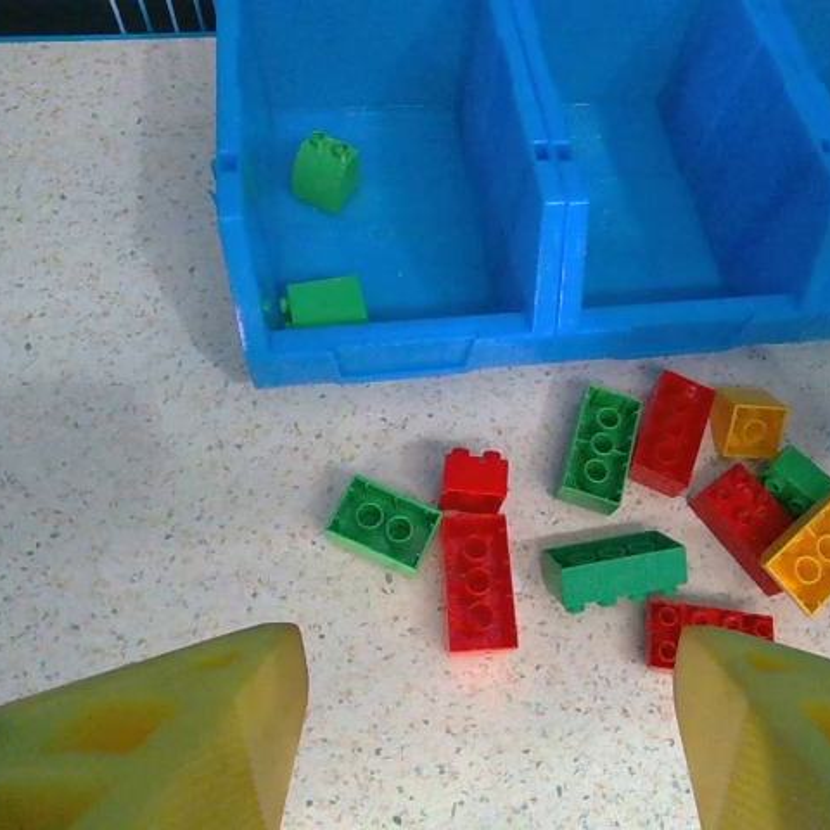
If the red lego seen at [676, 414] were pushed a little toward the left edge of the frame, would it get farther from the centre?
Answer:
No.
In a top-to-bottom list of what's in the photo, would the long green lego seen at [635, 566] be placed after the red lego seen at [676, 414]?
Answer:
Yes.
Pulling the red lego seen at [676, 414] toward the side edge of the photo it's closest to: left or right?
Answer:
Right.
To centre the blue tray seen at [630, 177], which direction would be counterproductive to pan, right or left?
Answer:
Left.
